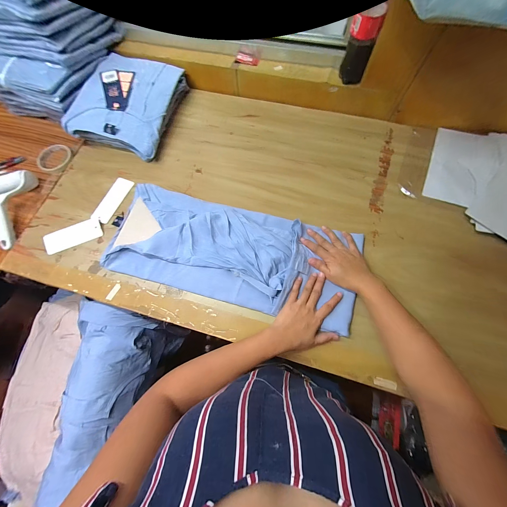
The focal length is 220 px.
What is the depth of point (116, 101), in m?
0.527
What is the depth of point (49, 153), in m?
0.553
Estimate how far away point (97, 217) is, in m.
0.494
